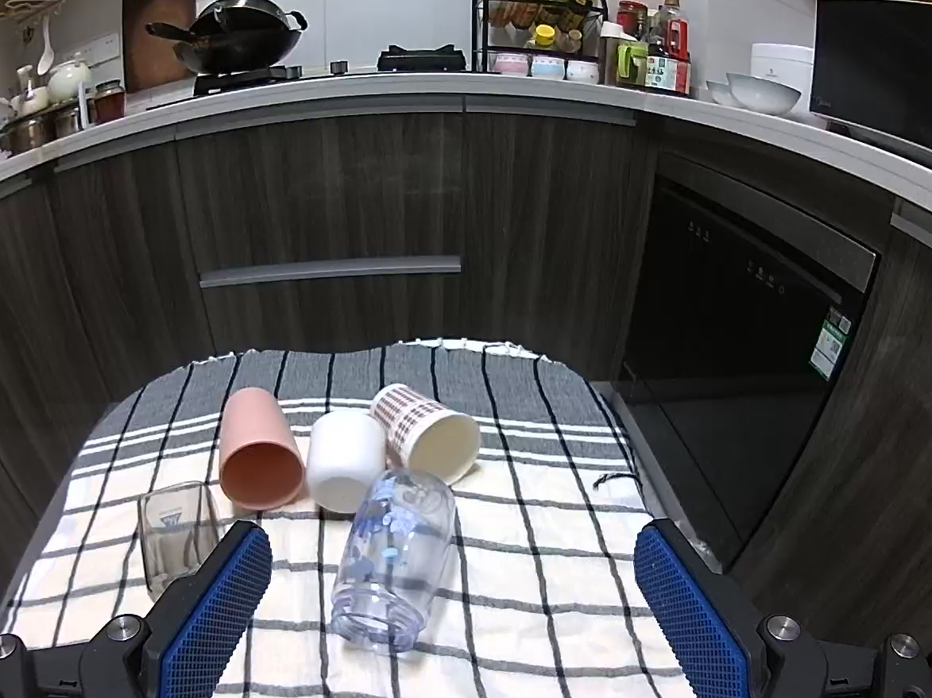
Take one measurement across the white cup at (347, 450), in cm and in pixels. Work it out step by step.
Actual span ≈ 8.8 cm
Edge pixels: (337, 512), (355, 408)
Span in pixels = √((355 − 337)² + (512 − 408)²) = 106 px
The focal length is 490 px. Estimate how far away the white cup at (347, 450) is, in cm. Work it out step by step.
Depth = focal length × actual span ÷ span in pixels = 490 × 8.8 ÷ 106 = 40.7 cm
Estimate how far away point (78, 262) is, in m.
0.901
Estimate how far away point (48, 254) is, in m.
0.827
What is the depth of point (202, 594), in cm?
7.9
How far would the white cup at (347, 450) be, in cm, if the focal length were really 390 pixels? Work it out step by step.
Depth = focal length × actual span ÷ span in pixels = 390 × 8.8 ÷ 106 = 32.4 cm
